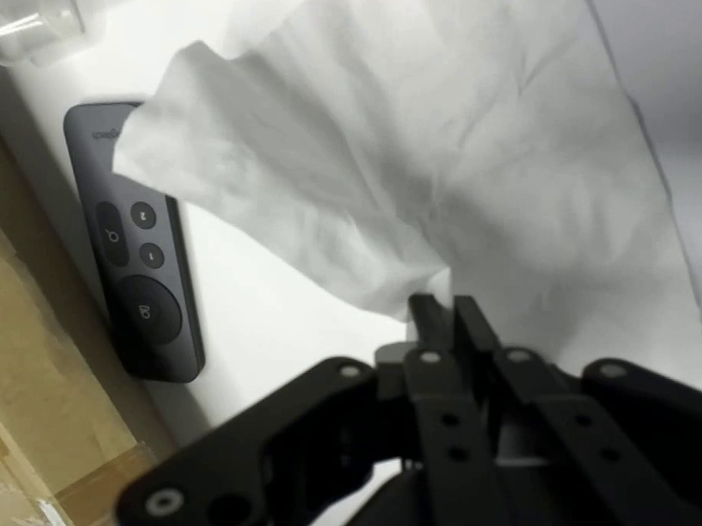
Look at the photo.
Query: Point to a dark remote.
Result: (x=136, y=245)
